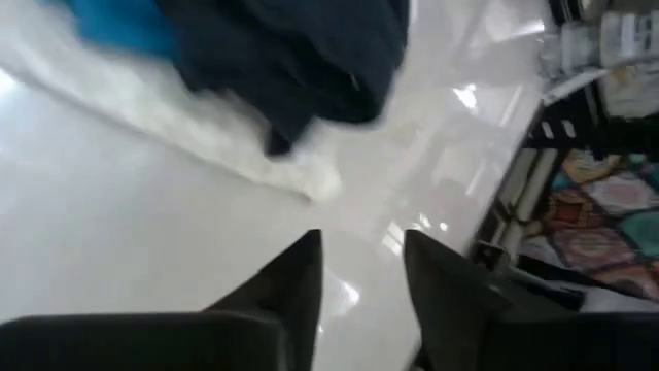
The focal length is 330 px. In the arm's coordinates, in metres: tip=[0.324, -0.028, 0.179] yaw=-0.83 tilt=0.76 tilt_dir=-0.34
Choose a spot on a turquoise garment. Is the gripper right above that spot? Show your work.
Turquoise garment: pixel (122, 24)
Where the gripper would land: (194, 212)
Offset right in the image ≈ -0.047 m
Offset up in the image ≈ 0.116 m
Image right, in the arm's axes = (cos(yaw), sin(yaw)) = (cos(-0.83), sin(-0.83)) = (0.675, -0.738)
Image up, in the arm's axes = (-sin(yaw), cos(yaw)) = (0.738, 0.675)
Move = offset right · image right + offset up · image up = -0.047 · (0.675, -0.738) + 0.116 · (0.738, 0.675) = (0.054, 0.113) m
New position = tip + move = (0.324, -0.028) + (0.054, 0.113) = (0.378, 0.085) m
Length of the move = √(0.054² + 0.113²) = 0.125 m
Lined up (within 0.02 m)? 0.125 ≥ 0.02, so no
